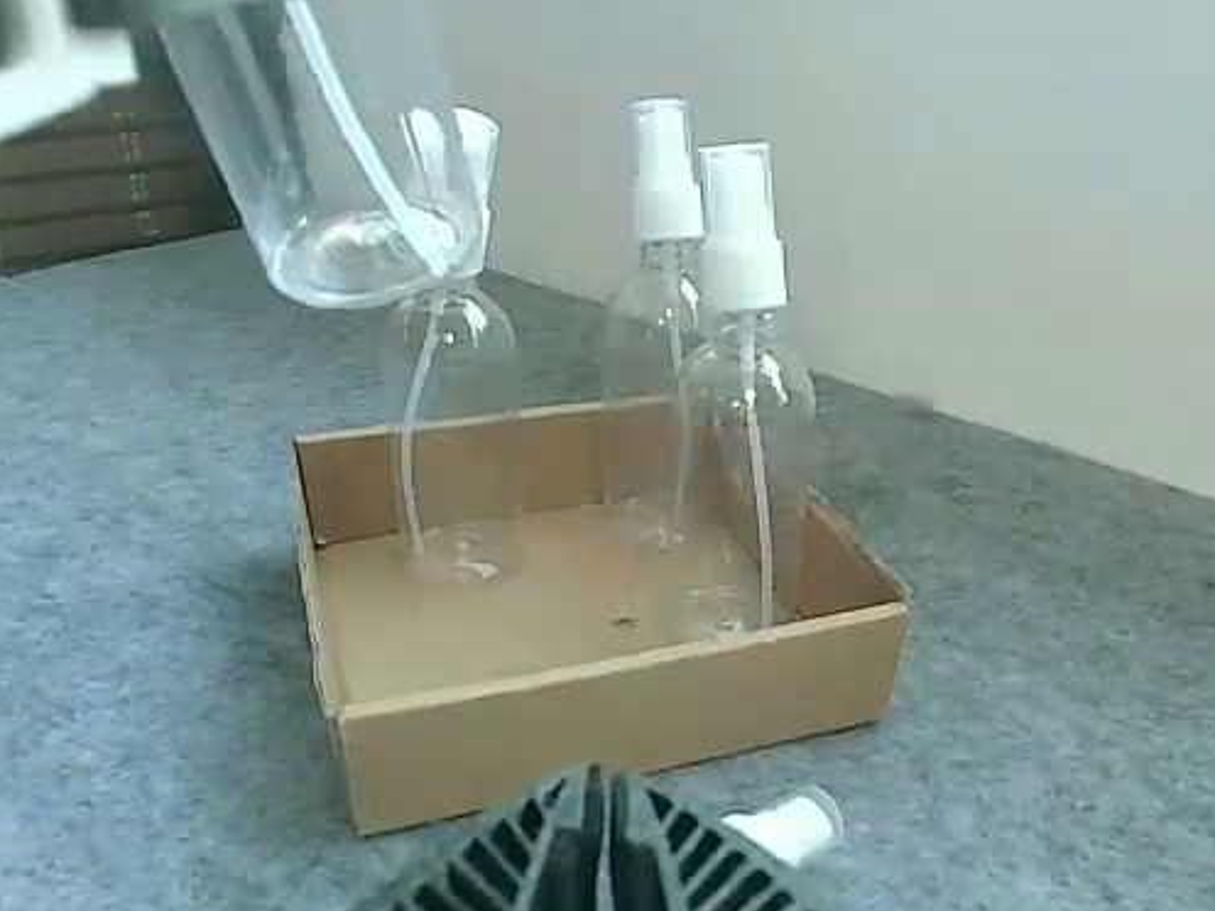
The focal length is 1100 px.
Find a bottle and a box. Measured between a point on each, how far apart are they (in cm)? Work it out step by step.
Bottle: at (650, 319), depth ≈ 35.0 cm
Box: at (466, 691), depth ≈ 26.1 cm
Difference across the image ≈ 11.7 cm
Depth difference = 35.0 - 26.1 = 8.9 cm
Straight-line distance = √(difference across the image² + depth difference²) = √(11.7² + 8.9²) = 14.7 cm
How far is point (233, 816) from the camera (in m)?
0.281
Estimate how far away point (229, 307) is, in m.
0.575
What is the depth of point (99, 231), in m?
0.685
